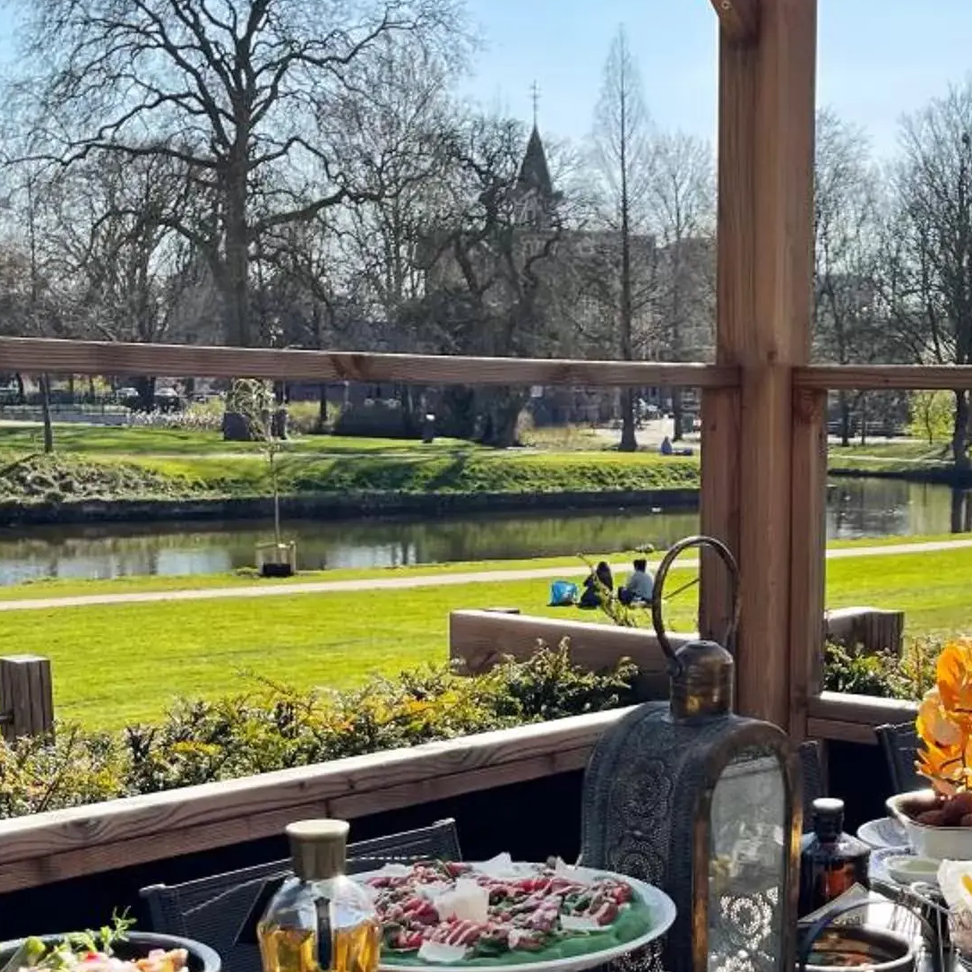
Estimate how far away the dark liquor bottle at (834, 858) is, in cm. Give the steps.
Endpoints: (819, 798), (815, 913)
Actual size ~ 14.1 cm
Size in the image = sqrt((819 - 815)**2 + (913 - 798)**2) = 115 px
Focal length ~ 1870 px
Depth = focal length * actual size / size in the image = 1870 * 14.1 / 115 = 229.3 cm
